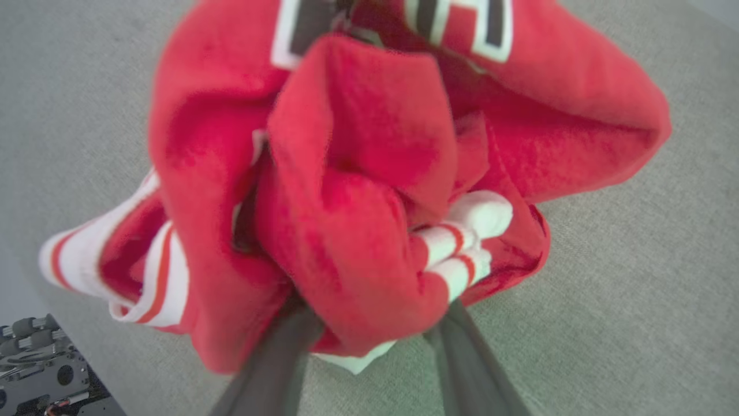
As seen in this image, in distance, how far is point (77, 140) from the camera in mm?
182

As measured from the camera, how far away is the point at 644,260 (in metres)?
0.14

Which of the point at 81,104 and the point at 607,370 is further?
the point at 81,104

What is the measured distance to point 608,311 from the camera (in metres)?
0.13

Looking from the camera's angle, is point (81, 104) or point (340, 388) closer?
point (340, 388)

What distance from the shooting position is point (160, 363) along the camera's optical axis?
5.84 inches

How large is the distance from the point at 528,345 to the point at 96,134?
0.28 m

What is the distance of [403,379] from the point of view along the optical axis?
0.426 ft

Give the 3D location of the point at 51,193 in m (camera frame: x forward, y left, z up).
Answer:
(0.175, 0.205, 0.009)

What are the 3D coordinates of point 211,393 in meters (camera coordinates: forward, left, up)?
(0.143, 0.080, -0.096)

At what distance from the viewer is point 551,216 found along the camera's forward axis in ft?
0.48

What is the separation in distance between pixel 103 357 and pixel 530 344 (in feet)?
0.75

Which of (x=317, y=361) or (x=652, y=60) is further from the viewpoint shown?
(x=652, y=60)

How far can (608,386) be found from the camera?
125mm

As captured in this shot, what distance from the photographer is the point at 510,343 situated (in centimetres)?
13.1

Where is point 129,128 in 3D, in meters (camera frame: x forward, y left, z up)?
(0.180, 0.154, 0.051)

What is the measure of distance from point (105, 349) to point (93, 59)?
200 mm

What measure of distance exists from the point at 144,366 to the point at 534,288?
20.8cm

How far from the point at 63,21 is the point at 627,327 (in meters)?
0.43

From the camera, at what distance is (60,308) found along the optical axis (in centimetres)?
16.4

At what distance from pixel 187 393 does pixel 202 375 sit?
0.040 feet
